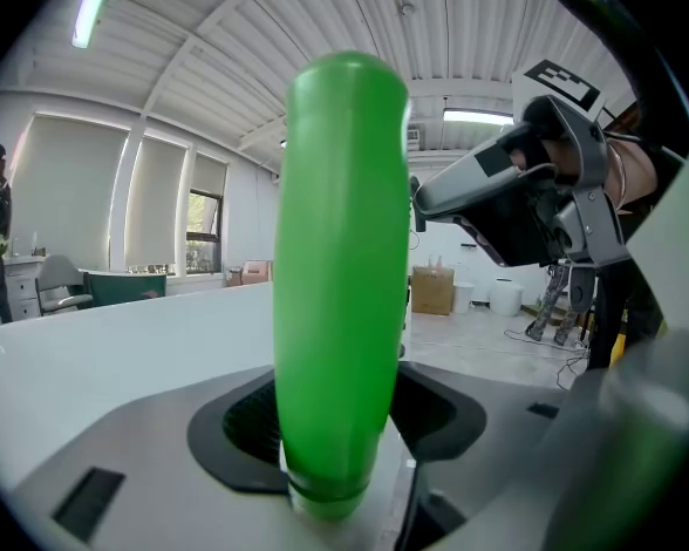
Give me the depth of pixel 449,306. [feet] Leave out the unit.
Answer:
7.2
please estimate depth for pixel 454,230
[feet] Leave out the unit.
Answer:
9.0
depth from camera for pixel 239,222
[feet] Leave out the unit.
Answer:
9.8
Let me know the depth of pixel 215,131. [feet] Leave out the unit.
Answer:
6.5
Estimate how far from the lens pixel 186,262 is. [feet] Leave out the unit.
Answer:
7.7
